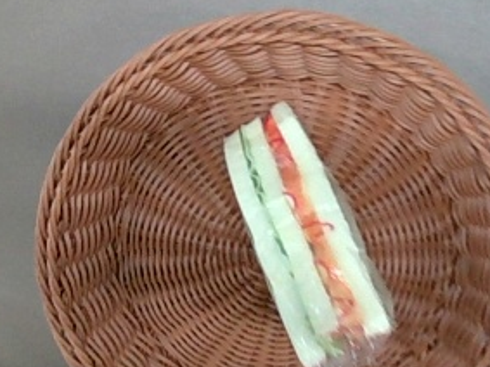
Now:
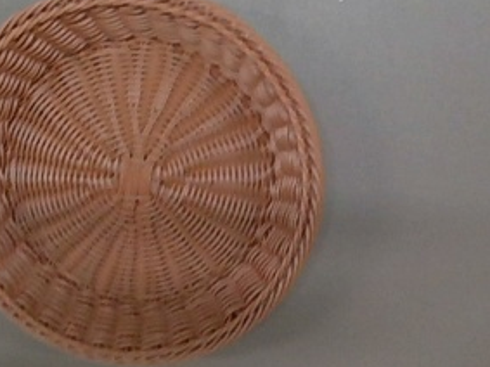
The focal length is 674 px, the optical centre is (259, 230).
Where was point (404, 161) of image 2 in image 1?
out of view
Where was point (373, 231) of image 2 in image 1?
out of view
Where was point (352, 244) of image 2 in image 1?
out of view
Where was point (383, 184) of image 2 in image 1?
out of view
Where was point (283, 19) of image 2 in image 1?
out of view
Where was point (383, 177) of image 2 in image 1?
out of view
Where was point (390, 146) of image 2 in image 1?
out of view
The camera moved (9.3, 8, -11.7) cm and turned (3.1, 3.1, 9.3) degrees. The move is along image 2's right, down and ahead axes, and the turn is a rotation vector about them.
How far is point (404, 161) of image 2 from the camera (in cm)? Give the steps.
Match in image 1: out of view, so can't triangulate
Estimated depth ≈ 56.4 cm
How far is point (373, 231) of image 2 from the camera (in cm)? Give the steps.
Match in image 1: out of view, so can't triangulate
Estimated depth ≈ 57.7 cm
